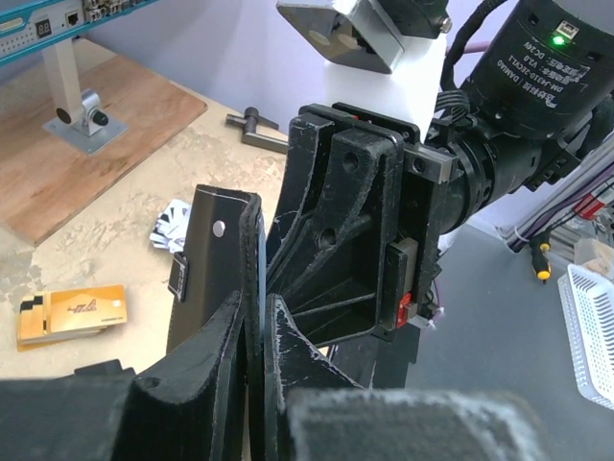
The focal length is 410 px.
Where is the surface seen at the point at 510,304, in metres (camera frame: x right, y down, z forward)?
(0.375, 0.137, 0.782)

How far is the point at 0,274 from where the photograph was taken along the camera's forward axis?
50.4 centimetres

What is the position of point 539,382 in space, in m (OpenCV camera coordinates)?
(0.379, 0.249, 0.693)

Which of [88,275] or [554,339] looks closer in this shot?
[88,275]

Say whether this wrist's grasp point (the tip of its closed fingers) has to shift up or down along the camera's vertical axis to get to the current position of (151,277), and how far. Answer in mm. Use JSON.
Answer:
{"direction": "down", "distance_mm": 41}

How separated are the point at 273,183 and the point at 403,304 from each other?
598 millimetres

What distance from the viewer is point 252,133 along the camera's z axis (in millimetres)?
809

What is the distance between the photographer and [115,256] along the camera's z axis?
57.5 centimetres

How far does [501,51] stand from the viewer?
0.628 ft

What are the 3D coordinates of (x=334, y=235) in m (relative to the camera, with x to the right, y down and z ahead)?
(0.011, 0.002, 0.174)

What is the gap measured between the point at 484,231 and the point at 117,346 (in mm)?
734

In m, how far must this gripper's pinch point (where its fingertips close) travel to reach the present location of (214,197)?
0.043

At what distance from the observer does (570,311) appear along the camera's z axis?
80.9 cm

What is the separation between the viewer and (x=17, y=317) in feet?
1.580

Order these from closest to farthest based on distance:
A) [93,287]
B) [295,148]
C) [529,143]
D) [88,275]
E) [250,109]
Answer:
1. [295,148]
2. [529,143]
3. [93,287]
4. [88,275]
5. [250,109]

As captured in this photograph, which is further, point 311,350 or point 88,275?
point 88,275

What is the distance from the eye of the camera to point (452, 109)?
8.29 inches

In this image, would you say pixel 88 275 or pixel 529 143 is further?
pixel 88 275

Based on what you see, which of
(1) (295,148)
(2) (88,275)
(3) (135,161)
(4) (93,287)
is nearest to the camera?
(1) (295,148)

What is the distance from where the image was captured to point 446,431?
32 millimetres

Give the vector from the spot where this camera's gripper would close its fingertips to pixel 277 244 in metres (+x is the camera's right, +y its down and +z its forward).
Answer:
(0.004, -0.019, 0.043)

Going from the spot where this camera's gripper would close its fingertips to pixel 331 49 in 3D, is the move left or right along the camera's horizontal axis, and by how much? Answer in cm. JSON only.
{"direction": "right", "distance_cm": 2.8}

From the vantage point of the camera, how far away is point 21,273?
0.515 m

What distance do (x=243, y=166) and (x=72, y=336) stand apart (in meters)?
0.420

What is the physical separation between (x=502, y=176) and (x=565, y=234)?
85.7 centimetres

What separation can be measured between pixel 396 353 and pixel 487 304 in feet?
0.775
